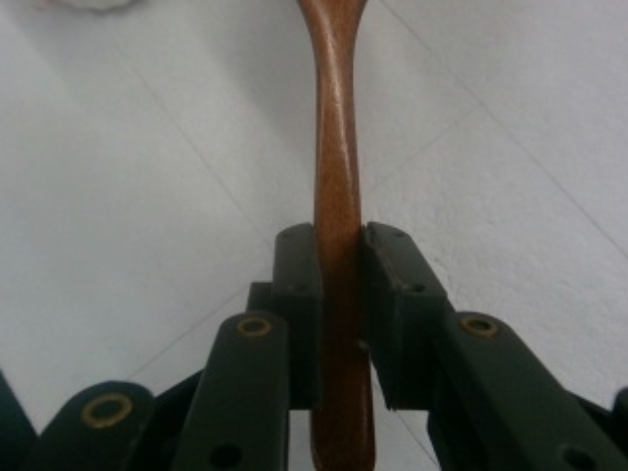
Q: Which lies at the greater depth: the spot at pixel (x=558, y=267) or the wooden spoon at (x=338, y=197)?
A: The spot at pixel (x=558, y=267).
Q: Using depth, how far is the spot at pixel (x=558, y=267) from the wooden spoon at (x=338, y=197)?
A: 9.1 cm.
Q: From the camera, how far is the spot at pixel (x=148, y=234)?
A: 15.8 cm.
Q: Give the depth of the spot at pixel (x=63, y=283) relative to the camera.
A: 15.7 cm.
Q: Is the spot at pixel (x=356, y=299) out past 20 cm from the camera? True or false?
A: False.
